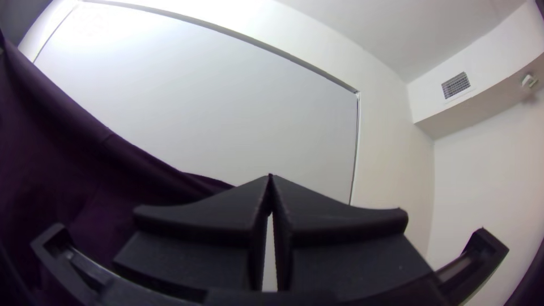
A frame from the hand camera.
how far the point at [217, 99] from the point at [237, 173]
I need it in cm.
roughly 26.6 centimeters
Tell me the distance from the viewpoint to the point at [110, 75]. I need it in cm.
roughly 50.8 centimeters
Range to the point at [237, 173]? I need it in cm.
roughly 62.3 centimeters
How far is the point at [217, 99] from me, looking through this camera? I need it in cm.
roughly 66.4 centimeters
Which is more close to camera, the point at [410, 152] or the point at [222, 56]?
the point at [222, 56]
For this image, determine the depth of the point at [373, 141]. I need it in cm.
roughly 99.6 centimeters
70 centimeters — is the point at [364, 33] closer than that to the camera?
no
